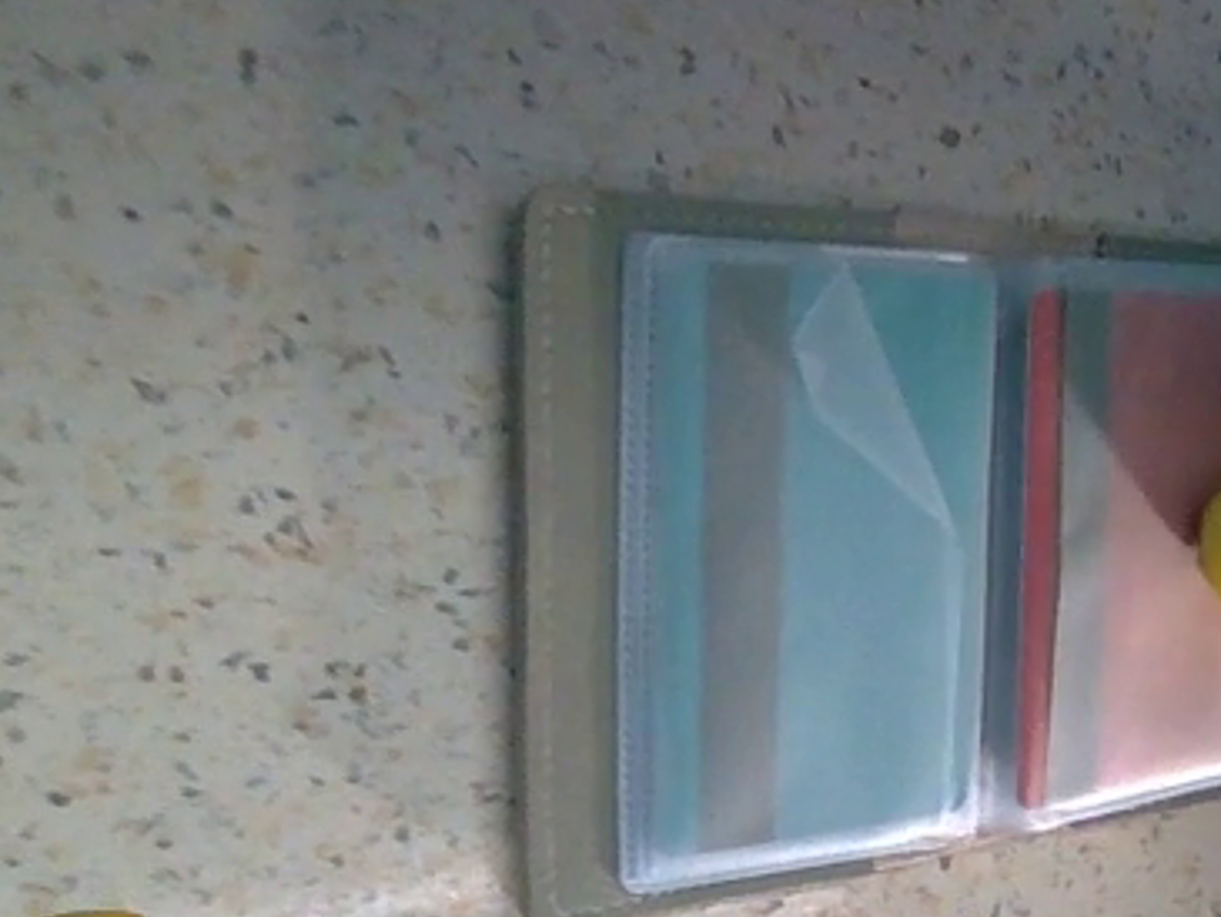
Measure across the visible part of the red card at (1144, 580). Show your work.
Real size ~ 8.7 cm
Edge pixels: (1140, 790), (1150, 291)
Size in pixels = sqrt((1150 - 1140)**2 + (790 - 291)**2) = 499 px
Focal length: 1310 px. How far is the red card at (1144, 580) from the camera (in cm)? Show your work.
Depth = focal length * real size / size in pixels = 1310 * 8.7 / 499 = 22.8 cm
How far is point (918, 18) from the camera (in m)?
0.202
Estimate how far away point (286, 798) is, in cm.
17.2
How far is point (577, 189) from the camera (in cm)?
17.6
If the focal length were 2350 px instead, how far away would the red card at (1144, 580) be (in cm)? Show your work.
Depth = focal length * real size / size in pixels = 2350 * 8.7 / 499 = 41.0 cm
